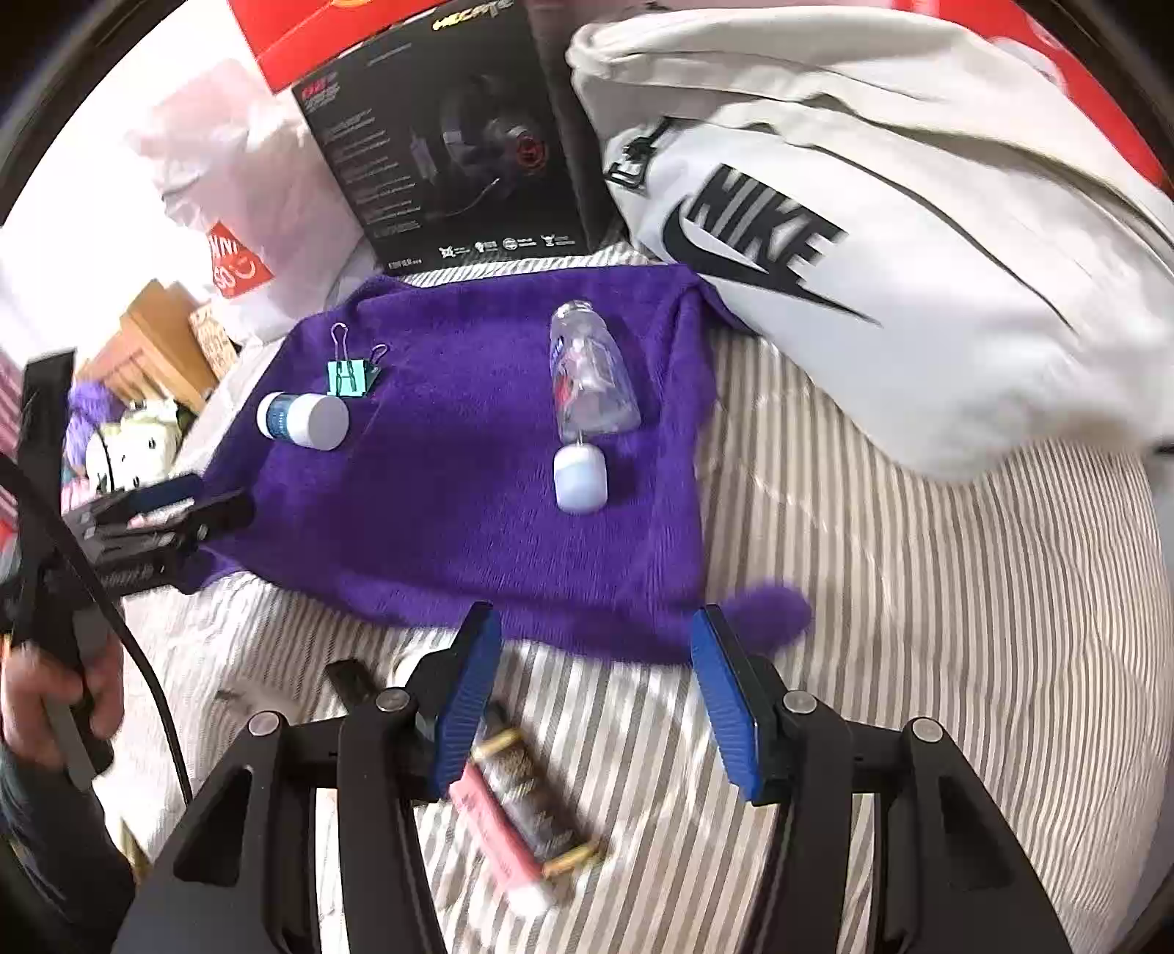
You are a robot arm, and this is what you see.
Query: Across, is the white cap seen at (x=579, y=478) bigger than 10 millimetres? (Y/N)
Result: Y
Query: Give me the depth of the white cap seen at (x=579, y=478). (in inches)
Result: The camera is 7.5 inches from the white cap seen at (x=579, y=478).
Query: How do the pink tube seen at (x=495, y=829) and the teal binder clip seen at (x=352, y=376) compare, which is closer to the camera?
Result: The closer one is the pink tube.
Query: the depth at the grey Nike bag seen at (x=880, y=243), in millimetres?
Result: 127 millimetres, roughly.
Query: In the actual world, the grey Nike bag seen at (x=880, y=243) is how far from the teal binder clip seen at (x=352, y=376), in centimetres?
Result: About 31.7 centimetres.
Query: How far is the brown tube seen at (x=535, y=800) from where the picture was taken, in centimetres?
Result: Depth: 14.2 centimetres.
